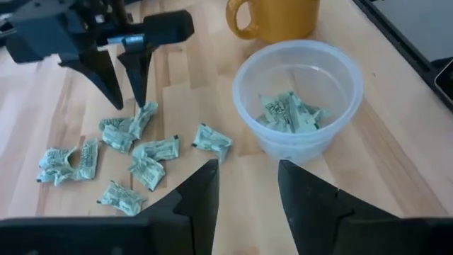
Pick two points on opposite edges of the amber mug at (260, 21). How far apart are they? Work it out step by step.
Physical size ≈ 12.5 cm
Opposite edges: (227, 21), (316, 21)
Apparent size = 316 - 227 = 89 px
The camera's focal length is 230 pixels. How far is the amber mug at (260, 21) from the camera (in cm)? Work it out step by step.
Distance = focal length * physical size / apparent size = 230 * 12.5 / 89 = 32.3 cm
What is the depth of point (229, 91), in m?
0.314
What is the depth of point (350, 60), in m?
0.192
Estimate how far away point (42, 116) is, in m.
0.371
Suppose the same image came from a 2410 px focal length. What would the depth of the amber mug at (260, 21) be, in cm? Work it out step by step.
Distance = focal length * physical size / apparent size = 2410 * 12.5 / 89 = 338.5 cm
